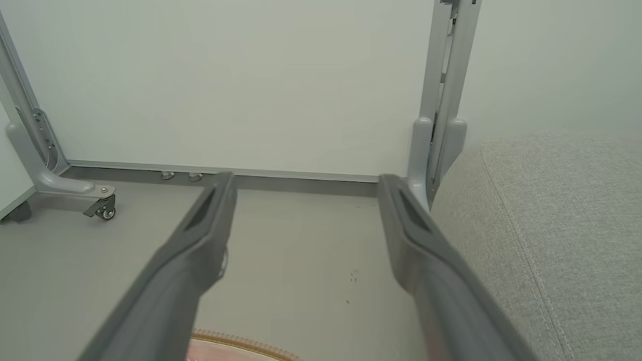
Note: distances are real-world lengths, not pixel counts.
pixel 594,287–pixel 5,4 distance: 118.7 cm.
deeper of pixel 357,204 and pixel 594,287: Pixel 357,204.
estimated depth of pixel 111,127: 91.8 cm.
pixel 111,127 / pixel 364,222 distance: 72.4 cm.
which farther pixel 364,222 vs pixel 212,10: Pixel 364,222.
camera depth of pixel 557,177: 40.0 cm.
